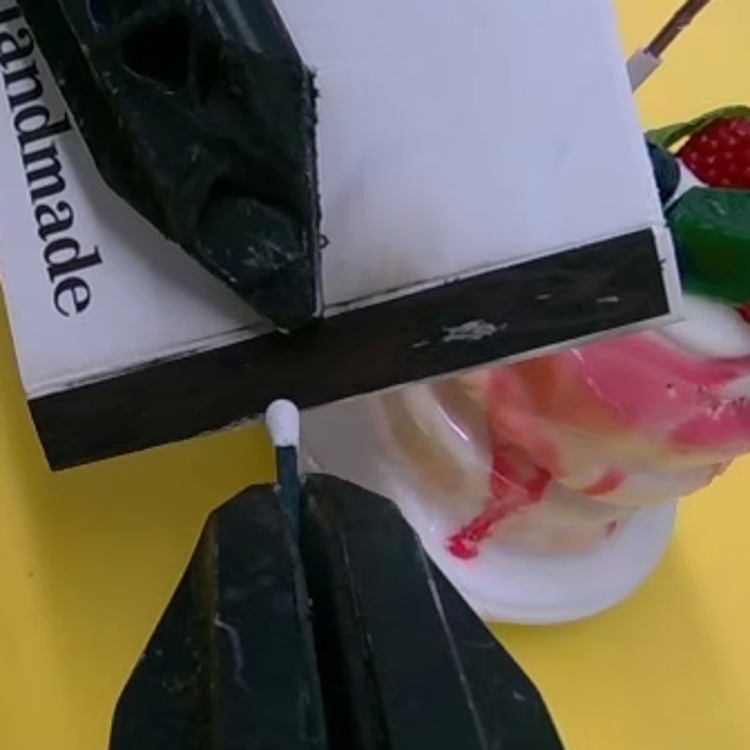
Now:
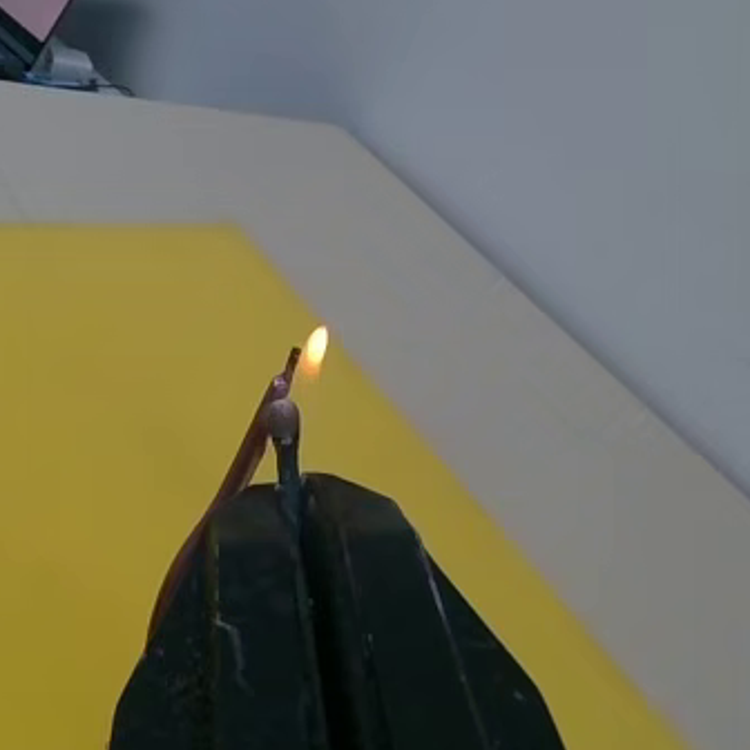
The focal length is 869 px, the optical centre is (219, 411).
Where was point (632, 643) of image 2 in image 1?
out of view
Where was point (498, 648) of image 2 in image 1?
on the gripper
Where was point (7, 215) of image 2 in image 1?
out of view
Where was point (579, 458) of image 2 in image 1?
out of view
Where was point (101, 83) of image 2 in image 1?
out of view
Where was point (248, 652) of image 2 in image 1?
on the gripper
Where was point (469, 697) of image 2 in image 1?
on the gripper
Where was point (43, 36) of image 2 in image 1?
out of view
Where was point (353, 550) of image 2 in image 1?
on the gripper
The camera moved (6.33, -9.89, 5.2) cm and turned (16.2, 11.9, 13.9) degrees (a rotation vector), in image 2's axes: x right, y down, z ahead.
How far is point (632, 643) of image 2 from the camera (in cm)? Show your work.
Same point in image 1: out of view, so can't triangulate
Estimated depth ≈ 40.9 cm
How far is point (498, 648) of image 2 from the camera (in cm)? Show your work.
Same point in image 1: it moves with the camera, so can't triangulate
Estimated depth ≈ 6.9 cm
